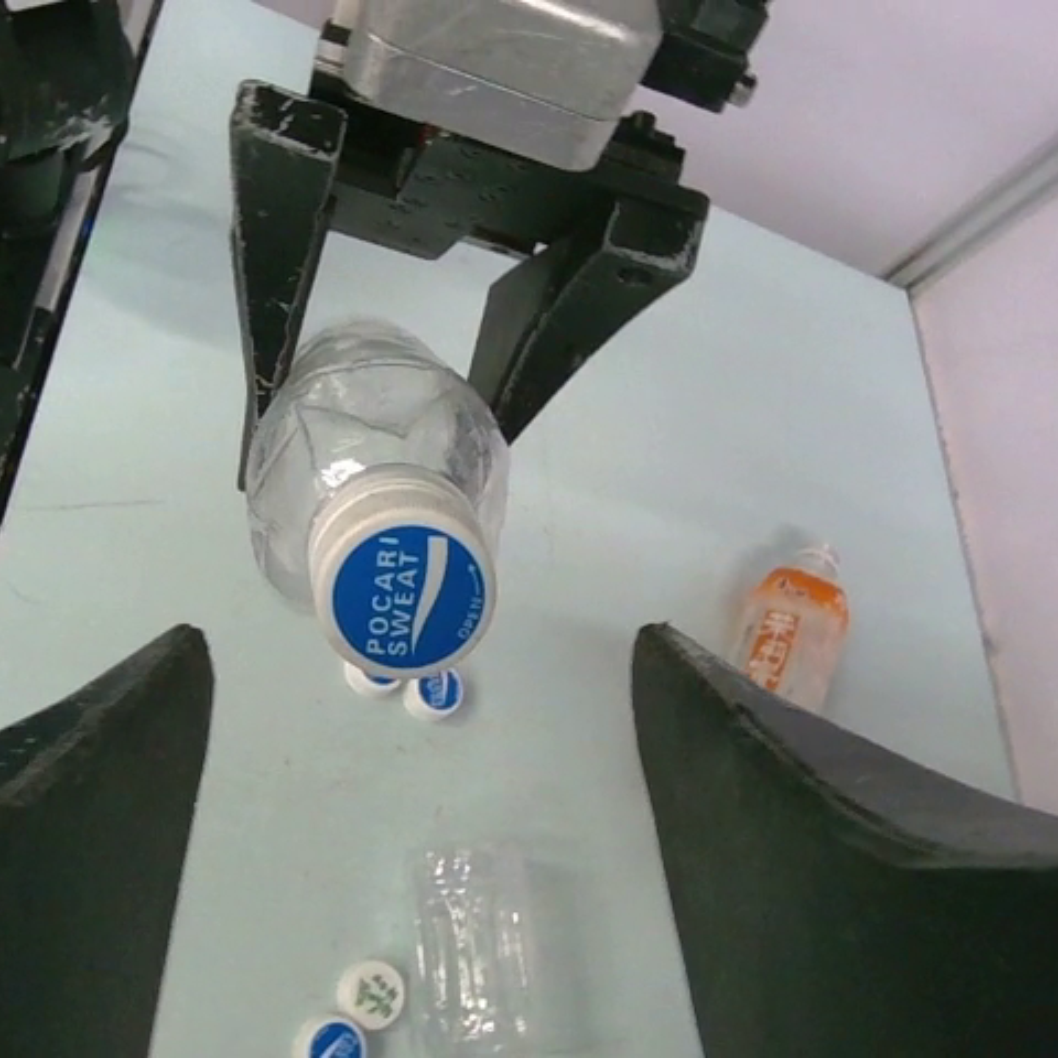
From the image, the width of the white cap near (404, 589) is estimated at 28 millimetres.
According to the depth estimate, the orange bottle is 581 millimetres from the camera.
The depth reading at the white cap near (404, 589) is 150 millimetres.
